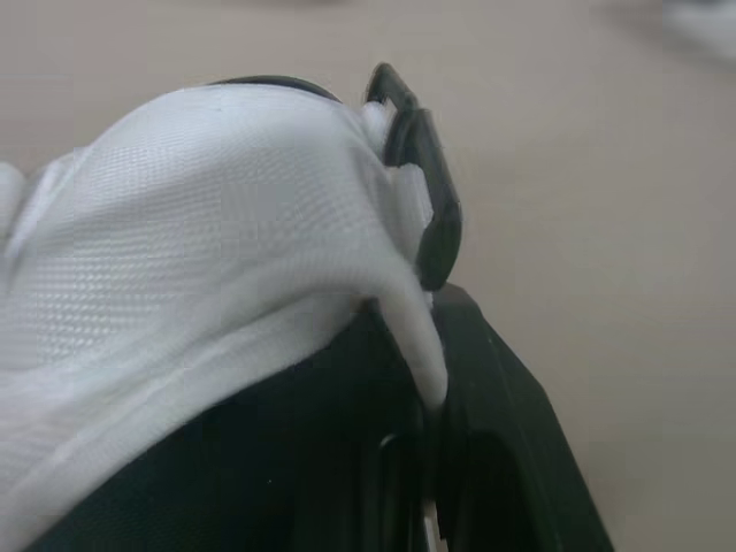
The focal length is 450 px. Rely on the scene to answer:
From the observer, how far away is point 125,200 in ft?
0.257

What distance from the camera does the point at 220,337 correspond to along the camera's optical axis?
0.061 m

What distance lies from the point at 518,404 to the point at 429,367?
0.012 m

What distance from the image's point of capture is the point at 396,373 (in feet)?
0.199

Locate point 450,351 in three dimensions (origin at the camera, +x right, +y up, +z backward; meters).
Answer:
(0.011, -0.011, -0.063)

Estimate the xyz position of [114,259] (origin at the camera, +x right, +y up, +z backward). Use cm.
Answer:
(-4.1, 0.2, -7.1)

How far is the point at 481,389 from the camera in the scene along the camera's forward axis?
0.059m

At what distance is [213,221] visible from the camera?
71 millimetres

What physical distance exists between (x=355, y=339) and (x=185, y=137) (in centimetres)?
5.3

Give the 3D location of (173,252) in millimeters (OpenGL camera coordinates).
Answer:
(-30, 3, -69)

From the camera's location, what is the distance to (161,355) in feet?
0.199

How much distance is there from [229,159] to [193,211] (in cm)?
1.2

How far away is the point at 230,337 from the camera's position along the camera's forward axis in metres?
0.061

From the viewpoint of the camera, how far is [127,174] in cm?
8.3

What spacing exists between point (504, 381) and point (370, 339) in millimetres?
19

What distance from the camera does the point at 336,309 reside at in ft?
0.210

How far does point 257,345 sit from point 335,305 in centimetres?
1.2
